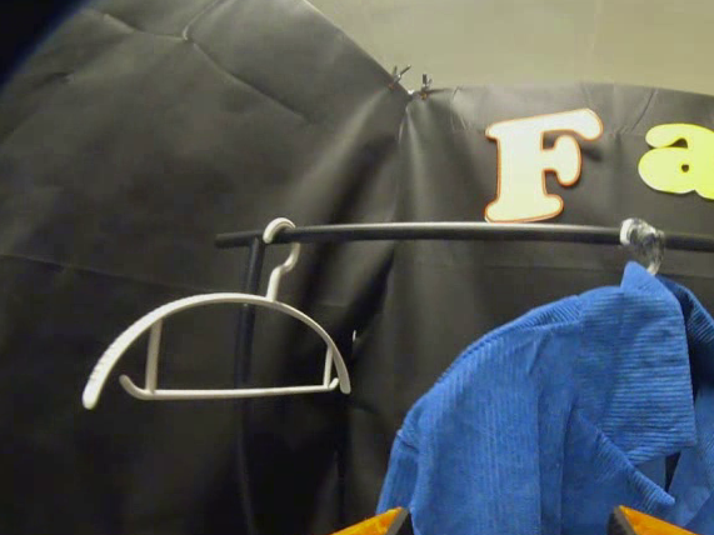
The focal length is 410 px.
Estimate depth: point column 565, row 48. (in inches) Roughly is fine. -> Its depth is about 55in.
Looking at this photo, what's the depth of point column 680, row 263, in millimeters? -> It's 534mm away.
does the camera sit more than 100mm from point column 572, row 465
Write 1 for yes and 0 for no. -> 1
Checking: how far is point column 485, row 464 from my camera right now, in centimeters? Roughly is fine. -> About 16cm.
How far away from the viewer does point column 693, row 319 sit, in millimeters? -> The depth is 214mm.
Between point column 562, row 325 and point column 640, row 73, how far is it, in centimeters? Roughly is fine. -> Somewhere around 195cm.
